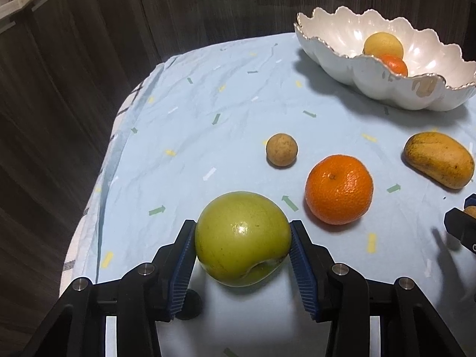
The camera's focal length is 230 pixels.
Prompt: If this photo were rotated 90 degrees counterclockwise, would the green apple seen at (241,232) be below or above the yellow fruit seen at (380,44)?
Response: Below

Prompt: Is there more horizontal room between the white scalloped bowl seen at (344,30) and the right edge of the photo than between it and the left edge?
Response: No

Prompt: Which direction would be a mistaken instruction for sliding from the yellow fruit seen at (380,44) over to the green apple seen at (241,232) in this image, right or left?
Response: Right

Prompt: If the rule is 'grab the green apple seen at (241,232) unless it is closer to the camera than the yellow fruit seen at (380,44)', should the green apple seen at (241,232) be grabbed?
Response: No

